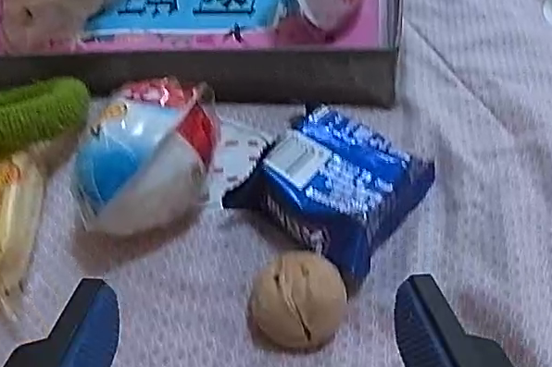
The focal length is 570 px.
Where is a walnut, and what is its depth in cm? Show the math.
Location: (299, 300)
Edge pixels: (298, 250), (298, 352)
Span in the image = 352 - 250 = 102 px
Real span ≈ 3.5 cm
Distance from the camera = focal length × real span / span in the image = 570 × 3.5 / 102 = 19.6 cm
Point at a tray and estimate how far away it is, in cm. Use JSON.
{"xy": [258, 77], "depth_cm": 27.2}
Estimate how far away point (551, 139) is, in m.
0.232
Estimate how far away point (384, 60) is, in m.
0.255
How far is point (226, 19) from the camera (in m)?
0.329
